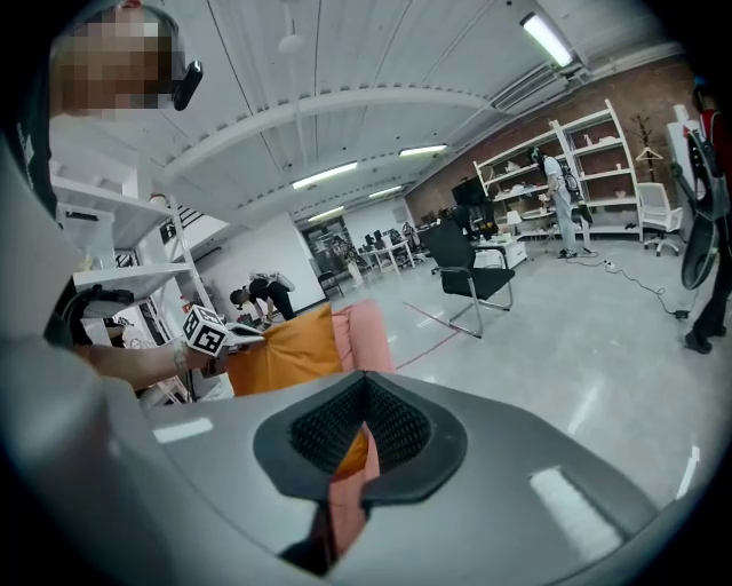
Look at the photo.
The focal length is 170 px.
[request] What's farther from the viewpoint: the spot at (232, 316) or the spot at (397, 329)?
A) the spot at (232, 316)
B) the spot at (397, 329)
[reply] A)
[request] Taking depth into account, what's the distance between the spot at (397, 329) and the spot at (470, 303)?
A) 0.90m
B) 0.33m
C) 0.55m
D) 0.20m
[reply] A)
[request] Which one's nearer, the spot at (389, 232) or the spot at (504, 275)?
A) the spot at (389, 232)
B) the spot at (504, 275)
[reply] B)
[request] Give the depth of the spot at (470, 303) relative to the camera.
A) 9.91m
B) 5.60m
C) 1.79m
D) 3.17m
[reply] C)
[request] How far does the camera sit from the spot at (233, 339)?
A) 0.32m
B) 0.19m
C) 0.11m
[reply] A)
